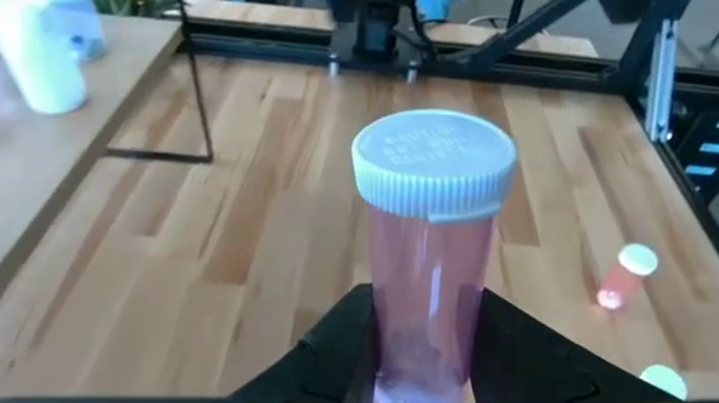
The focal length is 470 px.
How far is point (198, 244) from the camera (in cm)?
41.4
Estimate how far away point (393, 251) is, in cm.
7.9
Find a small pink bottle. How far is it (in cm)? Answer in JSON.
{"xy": [636, 260], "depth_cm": 36.3}
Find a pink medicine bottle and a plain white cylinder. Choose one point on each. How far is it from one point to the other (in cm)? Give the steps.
Pink medicine bottle: at (435, 158), depth: about 7.4 cm
Plain white cylinder: at (43, 66), depth: about 26.7 cm
Gap in the image plane: about 22.3 cm
Depth gap = 26.7 - 7.4 = 19.3 cm
Distance = sqrt(gap in the image plane^2 + depth gap^2) = sqrt(22.3^2 + 19.3^2) = 29.5 cm
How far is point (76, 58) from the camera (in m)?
0.325
